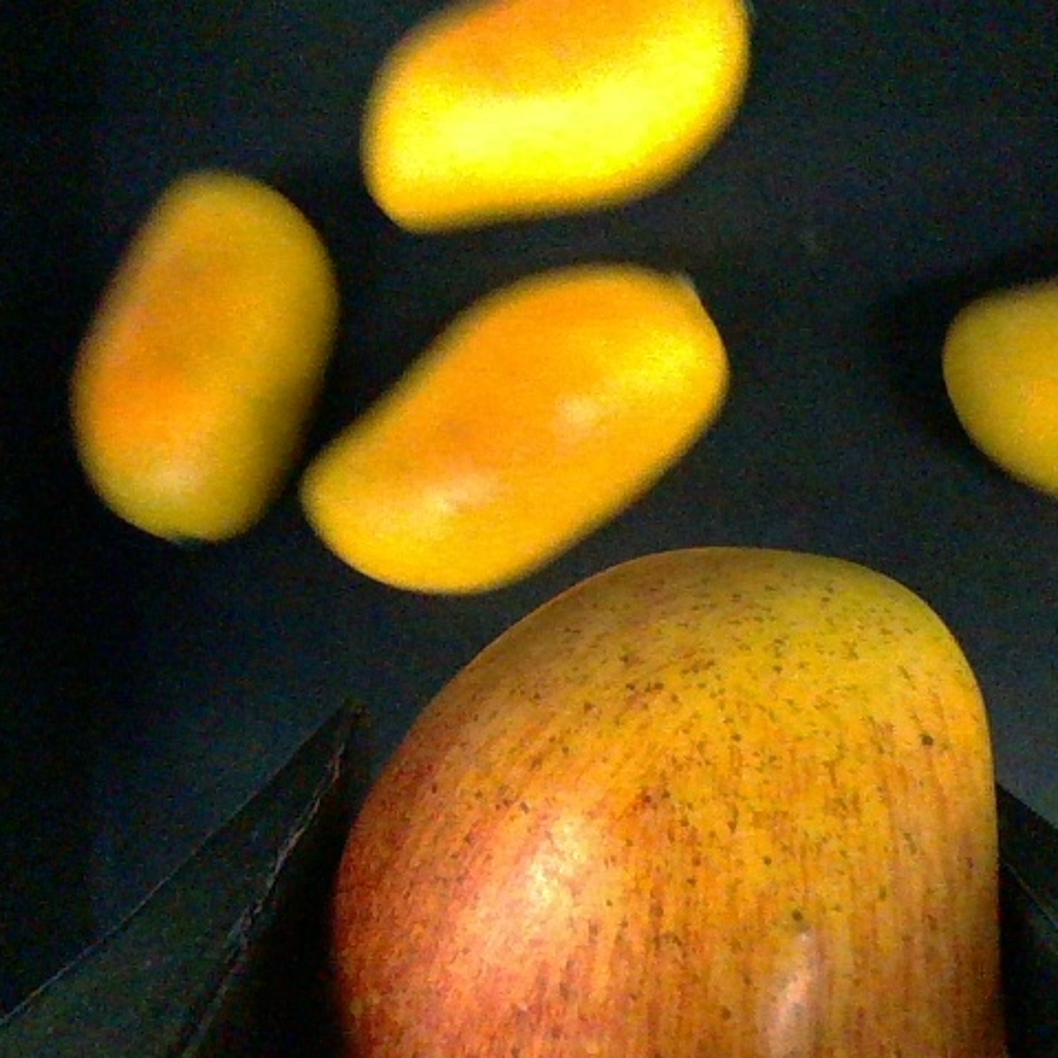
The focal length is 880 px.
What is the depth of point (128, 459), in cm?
23.1
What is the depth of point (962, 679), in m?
0.080
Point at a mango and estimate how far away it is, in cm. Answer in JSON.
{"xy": [684, 792], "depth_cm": 6.3}
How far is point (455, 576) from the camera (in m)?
0.218
